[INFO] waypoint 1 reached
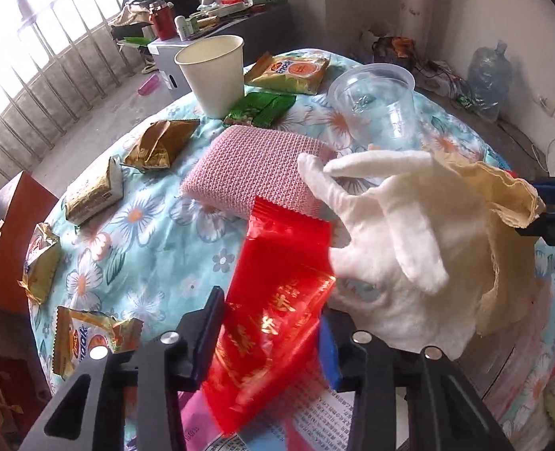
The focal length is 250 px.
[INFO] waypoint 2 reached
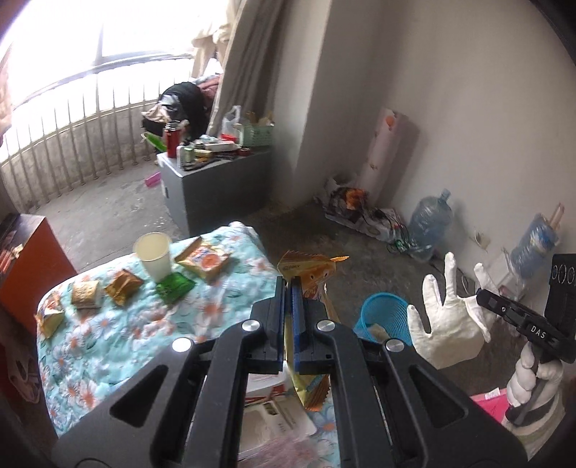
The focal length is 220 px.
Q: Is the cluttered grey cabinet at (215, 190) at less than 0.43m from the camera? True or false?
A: false
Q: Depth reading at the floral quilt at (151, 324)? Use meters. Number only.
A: 0.313
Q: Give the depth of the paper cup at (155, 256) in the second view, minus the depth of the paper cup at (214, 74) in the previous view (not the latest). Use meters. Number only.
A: 0.141
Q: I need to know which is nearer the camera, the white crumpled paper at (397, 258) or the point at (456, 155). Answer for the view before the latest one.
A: white crumpled paper at (397, 258)
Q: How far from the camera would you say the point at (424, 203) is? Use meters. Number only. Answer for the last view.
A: 1.216
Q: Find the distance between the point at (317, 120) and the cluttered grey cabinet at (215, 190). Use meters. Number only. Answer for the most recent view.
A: 0.709
